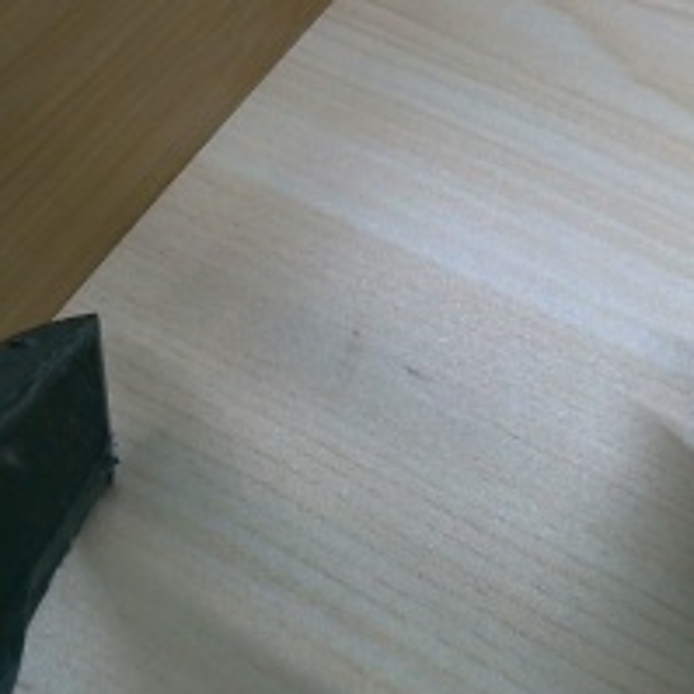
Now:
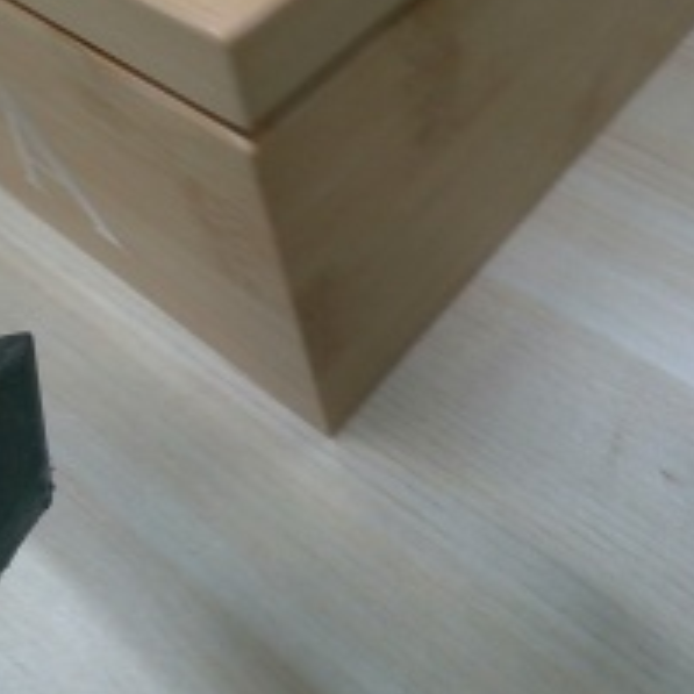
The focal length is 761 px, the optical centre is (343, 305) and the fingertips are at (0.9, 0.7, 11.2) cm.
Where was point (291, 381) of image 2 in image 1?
out of view
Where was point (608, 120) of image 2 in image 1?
out of view
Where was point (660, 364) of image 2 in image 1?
[405, 244]
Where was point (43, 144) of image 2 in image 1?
out of view
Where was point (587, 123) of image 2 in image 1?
out of view
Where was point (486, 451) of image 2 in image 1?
[197, 370]
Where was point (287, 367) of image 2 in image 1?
out of view
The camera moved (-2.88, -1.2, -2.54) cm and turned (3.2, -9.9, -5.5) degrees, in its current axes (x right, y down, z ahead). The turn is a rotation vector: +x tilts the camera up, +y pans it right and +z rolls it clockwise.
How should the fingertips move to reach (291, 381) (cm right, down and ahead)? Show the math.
In image 1: out of view, so can't triangulate
Depth by eye ≈ 12.9 cm
Right of the camera = (x − centre x) × depth / focal length = (291 − 343) × 12.9 / 761 = -0.9 cm
Down from the camera = (y − centre y) × depth / focal length = (381 − 305) × 12.9 / 761 = 1.3 cm
From the fingertips = (right, down, depth) − fingertips = (-0.9, 1.3, 12.9) − (0.9, 0.7, 11.2) = (-1.8, 0.6, 1.7) cm
Between the fingers? maybe
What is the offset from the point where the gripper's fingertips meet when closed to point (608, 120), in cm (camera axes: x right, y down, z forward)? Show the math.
In image 1: out of view, so can't triangulate
Depth by eye ≈ 17.2 cm
Right of the camera = (x − centre x) × depth / focal length = (608 − 343) × 17.2 / 761 = 6.0 cm
Down from the camera = (y − centre y) × depth / focal length = (120 − 305) × 17.2 / 761 = -4.2 cm
From the fingertips = (right, down, depth) − fingertips = (6.0, -4.2, 17.2) − (0.9, 0.7, 11.2) = (5.1, -4.9, 6.0) cm
Between the fingers? no
